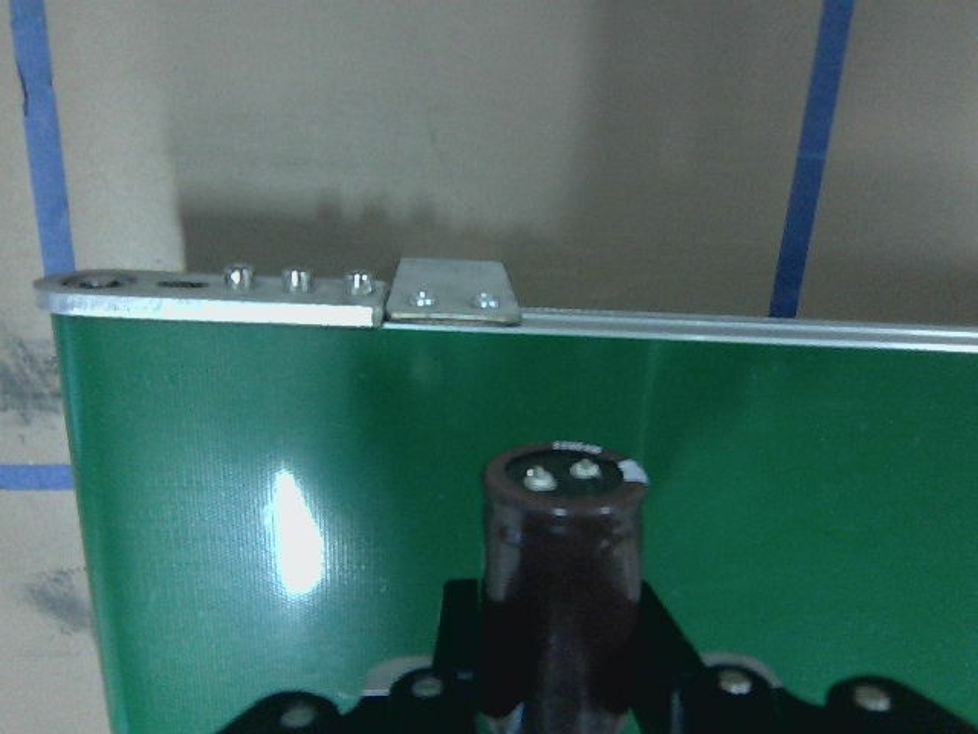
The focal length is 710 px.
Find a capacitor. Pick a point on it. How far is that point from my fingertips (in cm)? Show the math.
Where the fingertips would meet: pixel (547, 623), depth ≈ 16.0 cm
Capacitor: pixel (561, 584), depth ≈ 12.9 cm
Forward = object depth - fingertip depth = 12.9 - 16.0 = -3.1 cm
Right of the fingertips ≈ 0.0 cm
Down from the fingertips ≈ -1.8 cm
Straight-line distance = √(forward² + right² + down²) = √((-3.1)² + 0.0² + (-1.8)²) = 3.6 cm
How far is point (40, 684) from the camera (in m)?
0.281
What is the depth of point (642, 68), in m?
0.223
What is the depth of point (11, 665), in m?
0.277
